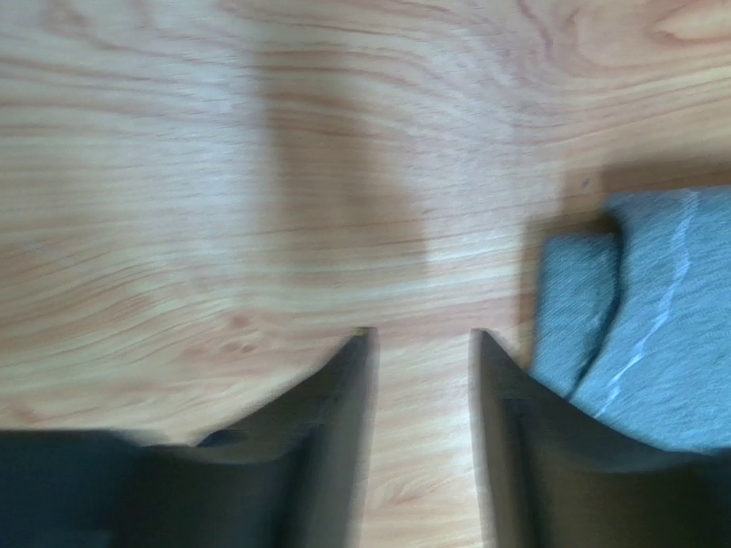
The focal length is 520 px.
**Question:** depth from camera for the surface at (642, 229)
A rough figure will do. Don't use digits.
**Answer:** One hundred sixty-one millimetres.

**Question:** How far away from the viewer does the surface at (315, 241) sit? A rough figure will do. Don't use digits.
**Answer:** One hundred sixty-four millimetres.

**Question:** Tell me how far into the scene the surface at (558, 401) sits, measured from the camera. A rough figure will do. Don't use digits.
**Answer:** Ninety-two millimetres.

**Question:** Which is farther from the spot the photo was taken from, the surface at (652, 296) or the surface at (605, 73)?
**Answer:** The surface at (652, 296).

**Question:** How far from the camera would you say the surface at (612, 281) is? A rough figure will do. Don't use digits.
**Answer:** One hundred seventy-four millimetres.

**Question:** How far off is the surface at (264, 221) from whoever took this picture? A rough figure will do. Don't use digits.
**Answer:** One hundred fifty-nine millimetres.

